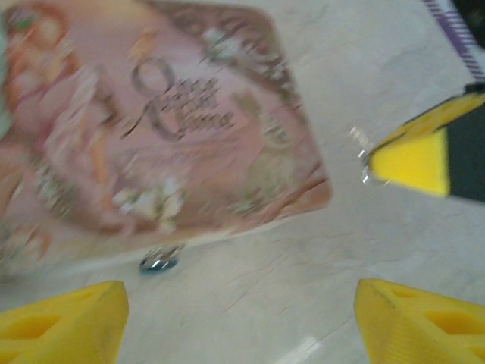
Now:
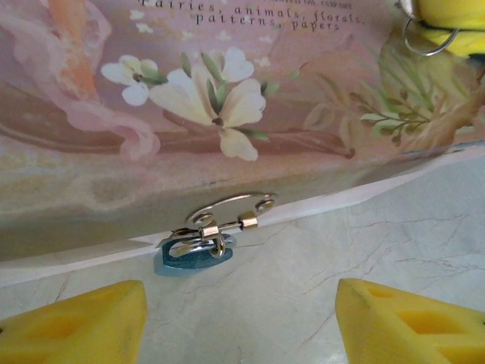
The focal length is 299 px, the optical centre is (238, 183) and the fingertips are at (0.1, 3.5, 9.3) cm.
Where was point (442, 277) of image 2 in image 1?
[324, 274]
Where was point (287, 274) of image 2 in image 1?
[216, 272]
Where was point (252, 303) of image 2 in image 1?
[193, 289]
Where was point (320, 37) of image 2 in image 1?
[216, 163]
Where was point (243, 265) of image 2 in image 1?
[189, 266]
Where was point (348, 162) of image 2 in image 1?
[216, 230]
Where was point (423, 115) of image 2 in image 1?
[266, 201]
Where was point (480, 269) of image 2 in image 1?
[352, 270]
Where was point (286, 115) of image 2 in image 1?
[191, 209]
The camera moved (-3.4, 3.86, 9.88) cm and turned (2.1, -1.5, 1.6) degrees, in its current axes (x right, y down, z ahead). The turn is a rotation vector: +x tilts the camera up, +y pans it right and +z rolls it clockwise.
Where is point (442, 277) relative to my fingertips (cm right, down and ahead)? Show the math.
Same point in image 1: (324, 274)
Lens distortion: small
Without the rotation = (324, 274) rotated by (-2.1, 1.5, -1.6) degrees = (336, 284)
Parallax in x = 336 - 442 = -106 px
Pixels from centre = 336 - 238 = 98 px
Depth = (focal length * move right - pixels from centre * move ahead) / parallax = (299 * (-3.4) - 98 * 9.88) / (-106) = (-1016.6 - 968.24) / (-106) = -1984.84 / (-106) = 18.7 cm
Right of the camera ~ 13.0 cm
Down from the camera ~ 6.0 cm
Offset = (right, down, depth) - fingertips = (13.0, 6.0, 18.7) - (0.1, 3.5, 9.3) = (12.9, 2.5, 9.4) cm
Between the fingers? no
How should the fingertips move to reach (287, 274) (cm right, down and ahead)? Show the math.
Same point in image 1: (216, 272)
Lens distortion: small
Without the rotation = (216, 272) rotated by (-2.1, 1.5, -1.6) degrees = (226, 284)
Parallax in x = 226 - 287 = -61 px
Pixels from centre = 226 - 238 = -12 px
Depth = (focal length * move right - pixels from centre * move ahead) / parallax = (299 * (-3.4) - (-12) * 9.88) / (-61) = (-1016.6 - (-118.56)) / (-61) = -898.04 / (-61) = 14.7 cm
Right of the camera = (x - centre x) * depth / focal length = (287 - 238) * 14.7 / 299 = 2.4 cm
Down from the camera = (y - centre y) * depth / focal length = (274 - 183) * 14.7 / 299 = 4.5 cm
Offset = (right, down, depth) - fingertips = (2.4, 4.5, 14.7) - (0.1, 3.5, 9.3) = (2.3, 1.0, 5.4) cm
Between the fingers? no
